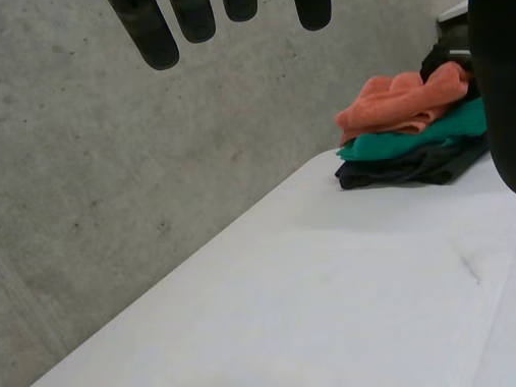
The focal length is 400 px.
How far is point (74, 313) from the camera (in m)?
0.577
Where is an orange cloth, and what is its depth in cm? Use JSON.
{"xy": [404, 102], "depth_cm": 56.2}
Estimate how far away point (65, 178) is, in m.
0.593
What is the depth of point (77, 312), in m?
0.580
